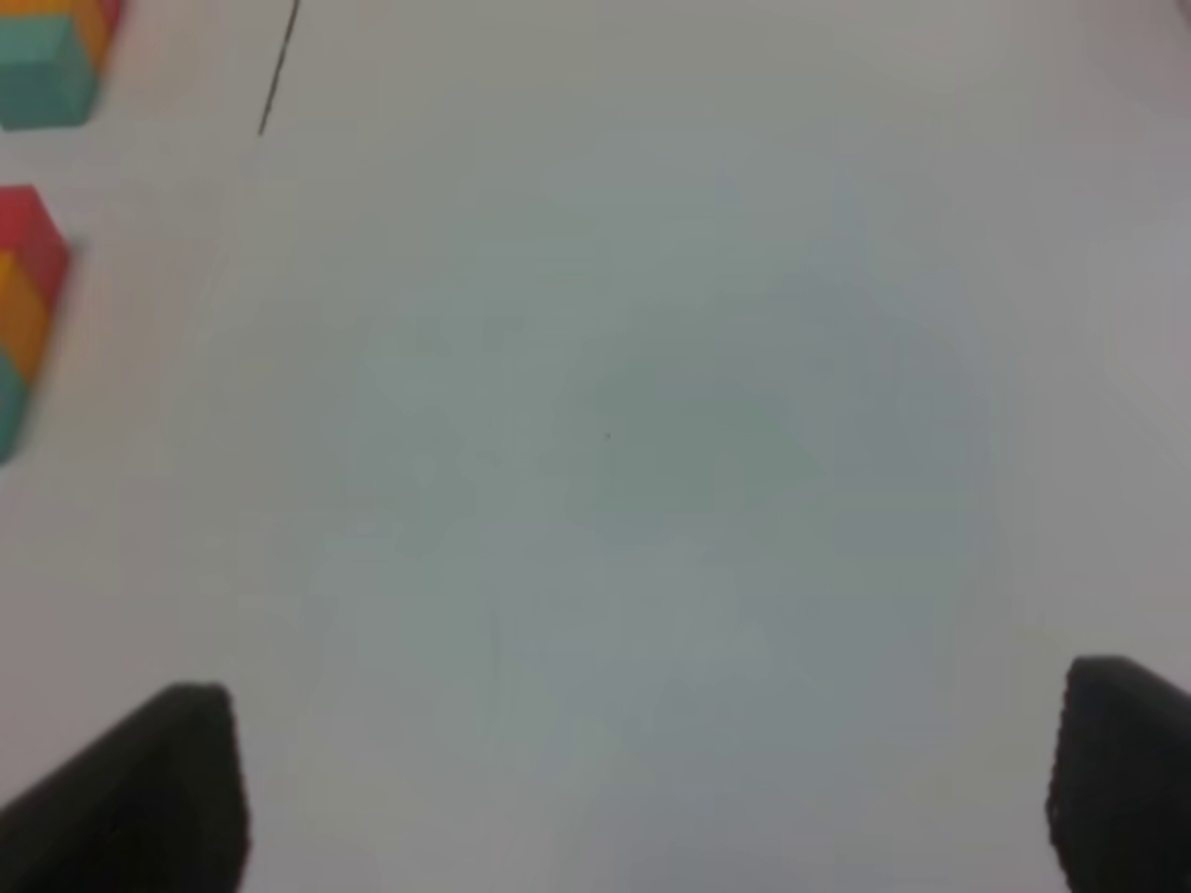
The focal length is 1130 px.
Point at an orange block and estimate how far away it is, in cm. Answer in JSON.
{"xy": [23, 307], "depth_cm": 44.7}
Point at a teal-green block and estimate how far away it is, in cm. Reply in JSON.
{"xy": [47, 75], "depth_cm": 53.2}
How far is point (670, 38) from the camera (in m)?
0.605
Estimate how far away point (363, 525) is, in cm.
40.9
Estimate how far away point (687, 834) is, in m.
0.343
